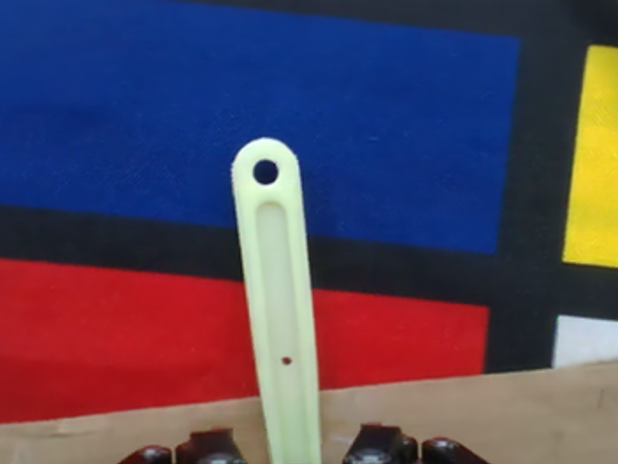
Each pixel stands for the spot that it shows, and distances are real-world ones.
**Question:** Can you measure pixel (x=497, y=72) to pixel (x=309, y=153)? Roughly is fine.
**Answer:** 78 mm

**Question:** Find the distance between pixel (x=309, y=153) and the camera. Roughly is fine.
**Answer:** 302 mm

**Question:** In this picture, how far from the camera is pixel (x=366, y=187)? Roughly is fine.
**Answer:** 303 mm

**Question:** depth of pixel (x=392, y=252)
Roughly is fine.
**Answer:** 304 mm

